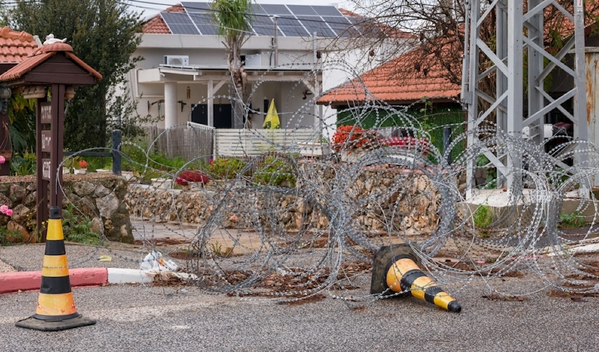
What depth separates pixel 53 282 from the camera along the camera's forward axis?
6.68 m

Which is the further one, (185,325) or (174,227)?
(174,227)

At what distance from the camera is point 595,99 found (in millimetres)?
14414

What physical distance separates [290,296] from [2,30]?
7.50 metres

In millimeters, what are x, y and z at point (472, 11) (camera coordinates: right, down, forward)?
(2970, -2816, 13922)

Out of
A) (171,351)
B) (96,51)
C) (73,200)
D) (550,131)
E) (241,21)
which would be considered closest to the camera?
(171,351)

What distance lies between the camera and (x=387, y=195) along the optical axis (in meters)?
8.08

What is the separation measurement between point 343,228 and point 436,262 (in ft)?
8.06

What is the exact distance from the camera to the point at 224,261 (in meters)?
10.7

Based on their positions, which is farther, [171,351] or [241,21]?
[241,21]

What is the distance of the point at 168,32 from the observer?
3856cm

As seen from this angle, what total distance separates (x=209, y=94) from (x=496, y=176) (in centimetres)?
1957

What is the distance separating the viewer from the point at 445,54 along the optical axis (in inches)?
741

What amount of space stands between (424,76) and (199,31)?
2015 centimetres

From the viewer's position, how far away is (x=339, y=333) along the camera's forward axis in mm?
6531

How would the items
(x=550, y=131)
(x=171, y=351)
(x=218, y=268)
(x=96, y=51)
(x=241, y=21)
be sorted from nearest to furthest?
(x=171, y=351) → (x=218, y=268) → (x=550, y=131) → (x=96, y=51) → (x=241, y=21)

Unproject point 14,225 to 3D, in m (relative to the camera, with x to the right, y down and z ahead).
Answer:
(-3.99, 0.70, 11.38)

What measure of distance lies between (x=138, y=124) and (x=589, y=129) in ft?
75.6

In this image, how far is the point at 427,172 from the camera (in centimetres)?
907

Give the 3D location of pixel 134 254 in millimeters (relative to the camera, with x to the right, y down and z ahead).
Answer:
(-2222, 1053, 10945)

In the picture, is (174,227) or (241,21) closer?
(174,227)

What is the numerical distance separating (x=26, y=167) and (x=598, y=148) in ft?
30.5

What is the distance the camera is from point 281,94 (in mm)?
37312
